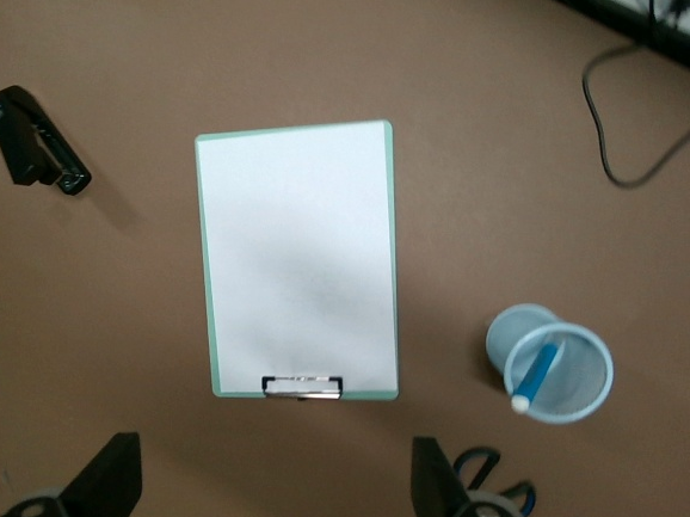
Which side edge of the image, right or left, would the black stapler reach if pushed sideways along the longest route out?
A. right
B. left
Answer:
A
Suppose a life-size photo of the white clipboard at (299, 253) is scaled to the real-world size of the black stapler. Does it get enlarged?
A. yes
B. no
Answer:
B
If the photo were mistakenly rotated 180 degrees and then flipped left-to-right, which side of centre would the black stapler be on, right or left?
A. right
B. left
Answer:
B
